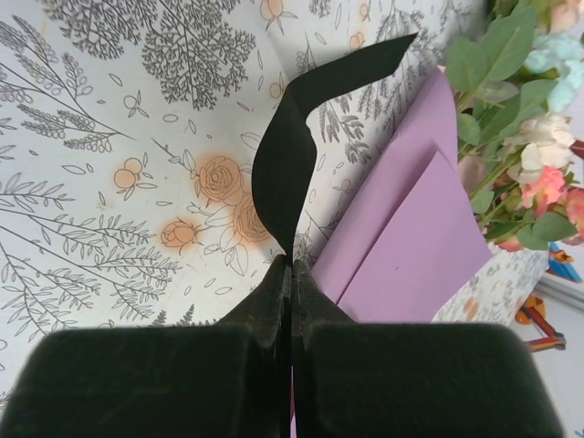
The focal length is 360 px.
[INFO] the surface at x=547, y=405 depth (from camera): 2.9 cm
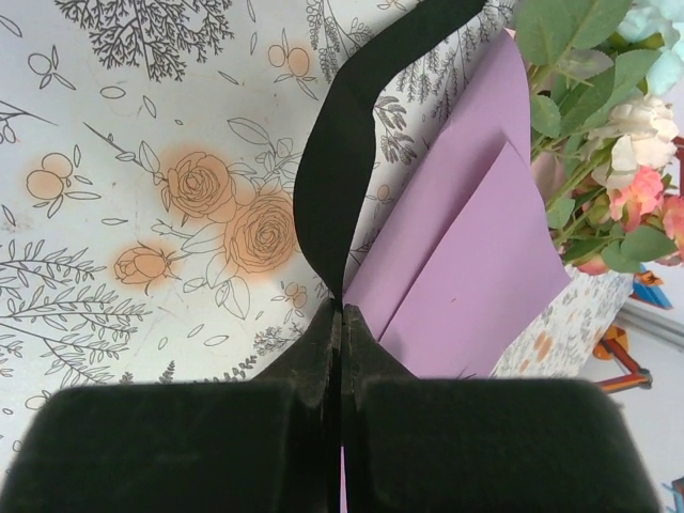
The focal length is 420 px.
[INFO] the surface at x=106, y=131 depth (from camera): 14.1 cm
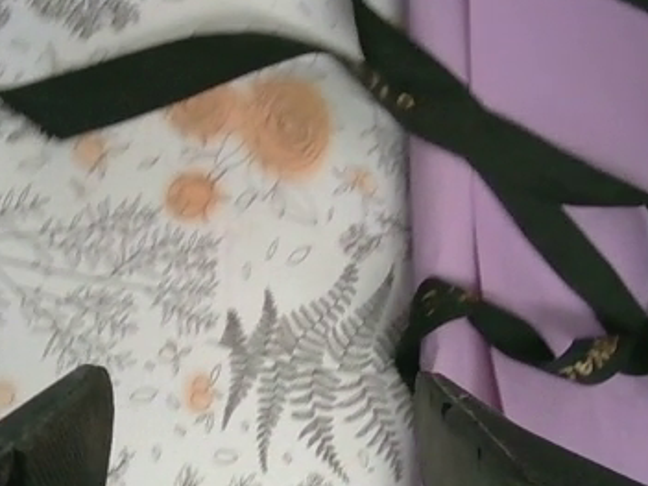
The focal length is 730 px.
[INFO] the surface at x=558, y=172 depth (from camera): 34.9 cm
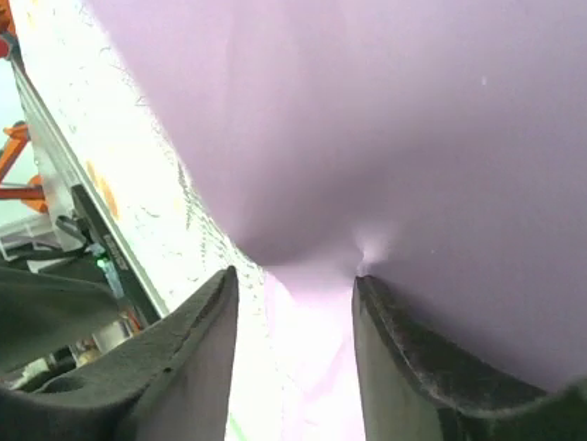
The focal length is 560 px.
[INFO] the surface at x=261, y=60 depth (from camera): 17.8 cm
